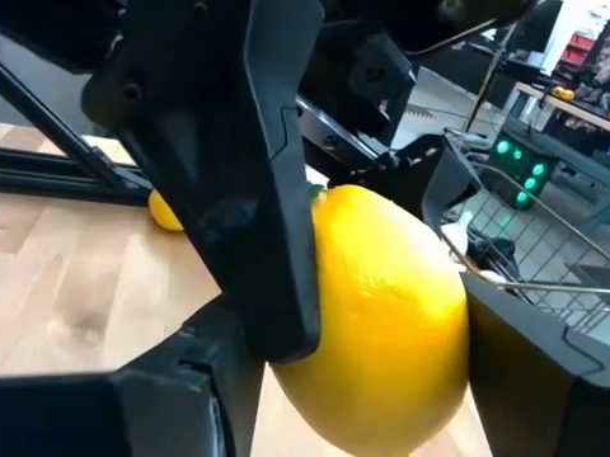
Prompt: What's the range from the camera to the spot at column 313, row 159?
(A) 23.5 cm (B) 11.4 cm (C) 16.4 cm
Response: C

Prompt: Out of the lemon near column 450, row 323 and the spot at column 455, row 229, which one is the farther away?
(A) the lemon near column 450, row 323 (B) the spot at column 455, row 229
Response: B

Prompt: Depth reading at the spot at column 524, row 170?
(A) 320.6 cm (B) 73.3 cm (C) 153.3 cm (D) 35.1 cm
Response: A

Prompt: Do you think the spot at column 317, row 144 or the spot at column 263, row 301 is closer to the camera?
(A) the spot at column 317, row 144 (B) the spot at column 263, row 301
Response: B

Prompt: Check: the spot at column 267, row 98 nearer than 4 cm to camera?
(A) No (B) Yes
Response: A

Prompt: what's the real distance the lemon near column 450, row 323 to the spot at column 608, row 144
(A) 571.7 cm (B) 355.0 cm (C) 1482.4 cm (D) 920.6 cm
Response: B

